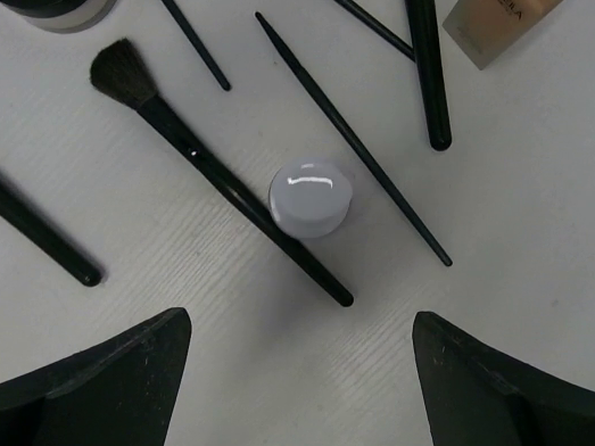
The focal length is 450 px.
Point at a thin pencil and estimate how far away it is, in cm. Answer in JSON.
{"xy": [350, 137], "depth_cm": 22.5}
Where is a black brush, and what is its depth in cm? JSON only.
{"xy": [203, 159], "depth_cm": 22.0}
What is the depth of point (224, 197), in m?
0.229
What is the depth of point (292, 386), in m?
0.242
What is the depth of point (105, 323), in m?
0.235
